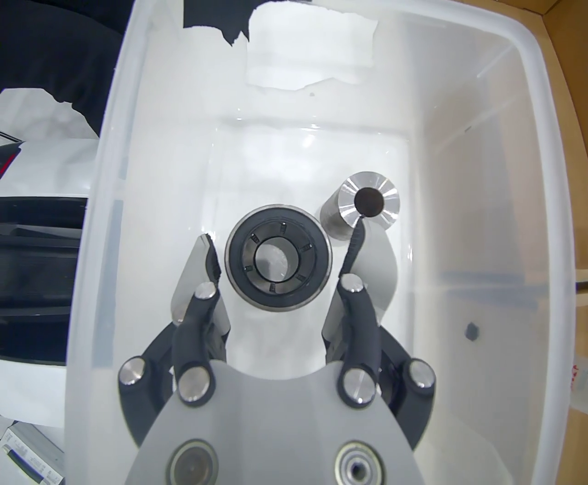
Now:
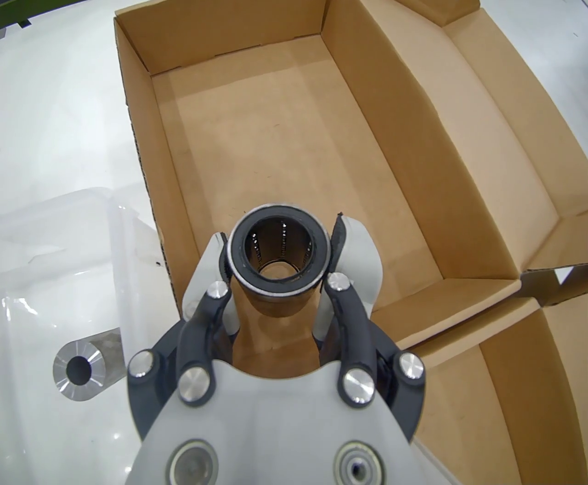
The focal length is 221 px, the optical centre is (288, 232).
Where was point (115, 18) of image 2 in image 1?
out of view
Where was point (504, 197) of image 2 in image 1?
out of view
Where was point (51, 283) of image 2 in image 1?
[272, 132]
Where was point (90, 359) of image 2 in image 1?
[386, 197]
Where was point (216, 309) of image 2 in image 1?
on the gripper
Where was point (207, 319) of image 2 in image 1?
on the gripper
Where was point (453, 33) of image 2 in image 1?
out of view
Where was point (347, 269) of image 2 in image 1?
moved
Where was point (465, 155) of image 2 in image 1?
out of view
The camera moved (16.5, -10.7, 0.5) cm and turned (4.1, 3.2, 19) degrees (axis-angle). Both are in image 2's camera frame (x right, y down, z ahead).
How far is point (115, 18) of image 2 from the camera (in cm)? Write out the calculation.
In image 1: out of view, so can't triangulate
Depth ≈ 16.7 cm
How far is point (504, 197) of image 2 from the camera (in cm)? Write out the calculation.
In image 1: out of view, so can't triangulate
Depth ≈ 15.3 cm
